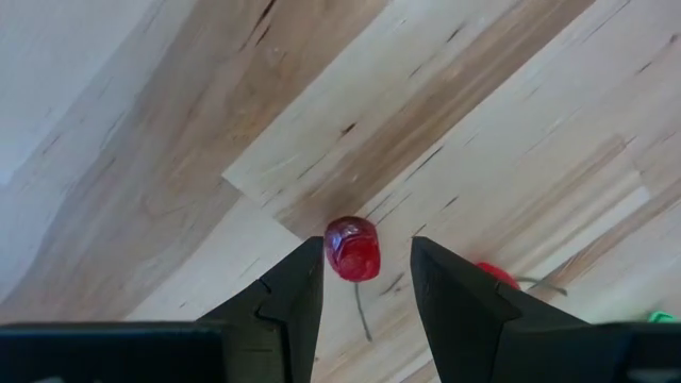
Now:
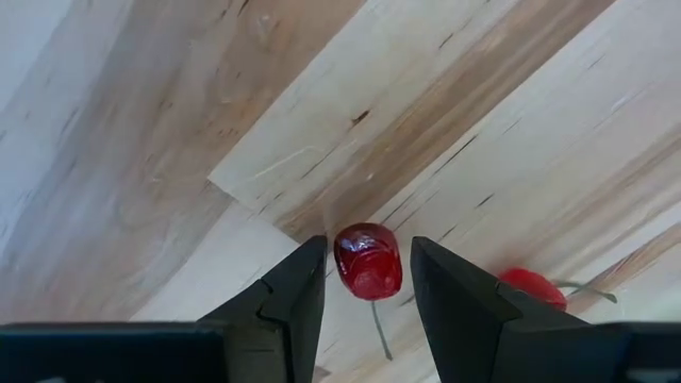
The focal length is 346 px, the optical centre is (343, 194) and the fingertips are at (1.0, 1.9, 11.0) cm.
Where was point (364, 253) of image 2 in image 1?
[349, 239]
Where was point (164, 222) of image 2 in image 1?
[182, 212]
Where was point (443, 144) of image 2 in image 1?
[415, 152]
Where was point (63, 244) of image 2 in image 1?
[95, 230]
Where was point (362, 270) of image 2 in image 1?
[346, 253]
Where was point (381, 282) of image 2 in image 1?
[362, 265]
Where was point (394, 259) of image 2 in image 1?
[373, 245]
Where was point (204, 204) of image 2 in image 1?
[218, 197]
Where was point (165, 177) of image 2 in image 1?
[186, 173]
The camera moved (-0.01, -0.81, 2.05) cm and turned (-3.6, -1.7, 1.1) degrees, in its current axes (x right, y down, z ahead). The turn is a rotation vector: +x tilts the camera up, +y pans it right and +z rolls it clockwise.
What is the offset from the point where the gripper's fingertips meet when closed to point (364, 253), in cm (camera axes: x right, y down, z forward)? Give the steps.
In image 1: (349, 239)
Lens distortion: small
Corrected for the turn = (349, 239) rotated by (3.6, 1.7, -1.1) degrees = (360, 217)
Shift in y = 217 − 253 = -36 px
Pixels from centre = 217 − 194 = 23 px
Depth = (focal length × move down − pixels from centre × move ahead) / shift = (346 × (-0.81) − 23 × 2.05) / (-36) = (-280.26 − 47.15) / (-36) = -327.41 / (-36) = 9.1 cm
Right of the camera = (x − centre x) × depth / focal length = (364 − 343) × 9.1 / 346 = 0.6 cm
Down from the camera = (y − centre y) × depth / focal length = (253 − 194) × 9.1 / 346 = 1.6 cm
Offset = (right, down, depth) − fingertips = (0.6, 1.6, 9.1) − (1.0, 1.9, 11.0) = (-0.4, -0.3, -1.9) cm
Between the fingers? yes
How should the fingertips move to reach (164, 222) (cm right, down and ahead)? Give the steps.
In image 1: (182, 212)
Lens distortion: small
Corrected for the turn = (182, 212) rotated by (3.6, 1.7, -1.1) degrees = (195, 193)
Shift in x = 195 − 164 = 31 px
Pixels from centre = 195 − 343 = -148 px
Depth = (focal length × move right − pixels from centre × move ahead) / shift = (346 × (-0.01) − (-148) × 2.05) / 31 = (-3.46 − (-303.4)) / 31 = 299.94 / 31 = 9.7 cm
Right of the camera = (x − centre x) × depth / focal length = (164 − 343) × 9.7 / 346 = -5.0 cm
Down from the camera = (y − centre y) × depth / focal length = (222 − 194) × 9.7 / 346 = 0.8 cm
Offset = (right, down, depth) − fingertips = (-5.0, 0.8, 9.7) − (1.0, 1.9, 11.0) = (-6.0, -1.1, -1.3) cm
Between the fingers? no
